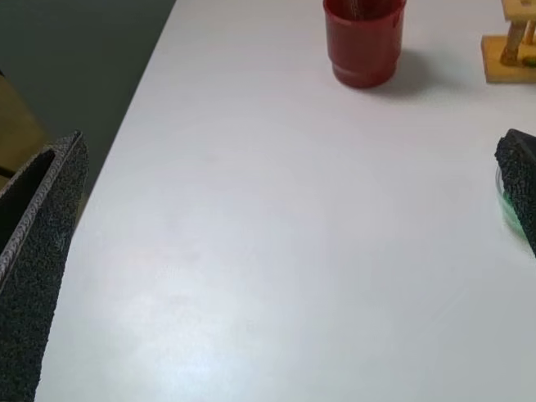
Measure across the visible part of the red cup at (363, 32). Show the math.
True size ≈ 7.4 cm
Opposite edges: (326, 36), (402, 29)
Size in the image = √((402 - 326)² + (36 - 29)²) = 76 px
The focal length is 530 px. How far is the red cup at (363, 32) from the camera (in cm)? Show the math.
Distance from the camera = focal length × true size / size in the image = 530 × 7.4 / 76 = 51.6 cm
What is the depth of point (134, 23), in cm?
87.2
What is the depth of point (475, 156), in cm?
48.8
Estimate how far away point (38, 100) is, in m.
1.10
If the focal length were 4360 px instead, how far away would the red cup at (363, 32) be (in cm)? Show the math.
Distance from the camera = focal length × true size / size in the image = 4360 × 7.4 / 76 = 424.5 cm
